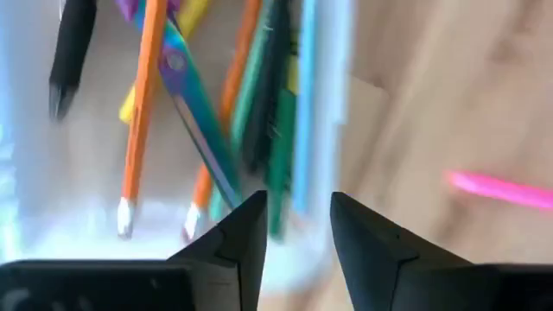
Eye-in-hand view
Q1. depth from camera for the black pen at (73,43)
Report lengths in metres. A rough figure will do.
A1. 0.12

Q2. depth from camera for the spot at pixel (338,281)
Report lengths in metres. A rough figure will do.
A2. 0.16

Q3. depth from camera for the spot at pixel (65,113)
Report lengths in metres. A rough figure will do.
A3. 0.13

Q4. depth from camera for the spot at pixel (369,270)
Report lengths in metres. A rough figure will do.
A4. 0.07

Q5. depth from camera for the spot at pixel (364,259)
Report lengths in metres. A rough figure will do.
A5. 0.08

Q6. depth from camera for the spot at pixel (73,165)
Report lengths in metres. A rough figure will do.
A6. 0.13

